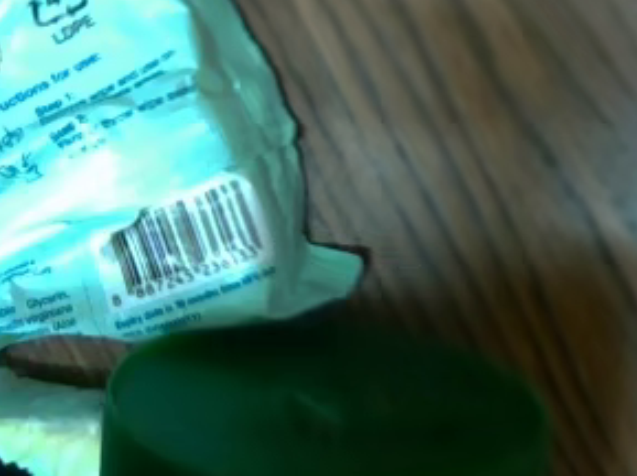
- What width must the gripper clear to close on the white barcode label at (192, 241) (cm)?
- The white barcode label at (192, 241): about 1.5 cm.
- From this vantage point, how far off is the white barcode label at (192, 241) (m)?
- Somewhere near 0.119 m.
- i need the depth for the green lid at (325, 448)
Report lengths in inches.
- It's 3.9 in away.
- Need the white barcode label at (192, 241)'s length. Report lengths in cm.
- close to 2.8 cm
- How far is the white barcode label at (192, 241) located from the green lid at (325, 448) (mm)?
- Straight line: 42 mm.
